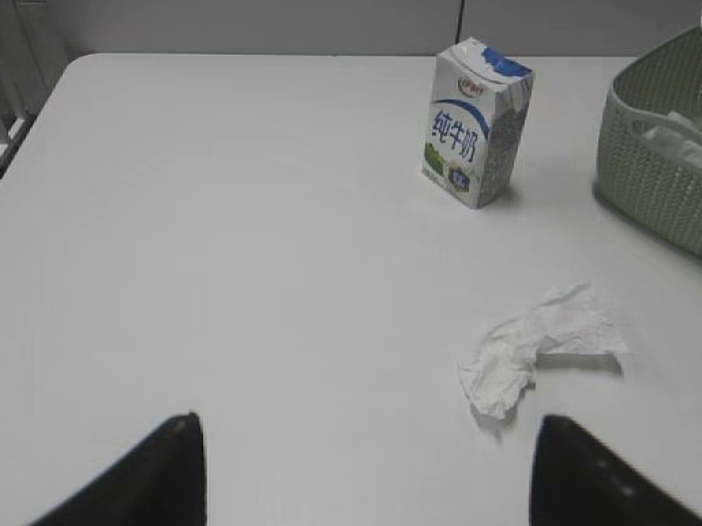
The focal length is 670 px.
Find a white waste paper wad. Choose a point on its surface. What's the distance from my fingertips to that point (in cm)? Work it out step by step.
Where the fingertips would meet: pixel (368, 469), depth ≈ 12.0 cm
White waste paper wad: pixel (567, 322), depth ≈ 42.9 cm
Ahead = object depth − fingertip depth = 42.9 − 12.0 = 30.9 cm
Right of the fingertips ≈ 13.3 cm
Down from the fingertips ≈ -1.1 cm
Total distance = √(ahead² + right² + down²) = √(30.9² + 13.3² + (-1.1)²) = 33.7 cm
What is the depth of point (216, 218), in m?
0.525
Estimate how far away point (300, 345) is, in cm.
44.2
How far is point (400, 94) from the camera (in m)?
0.646
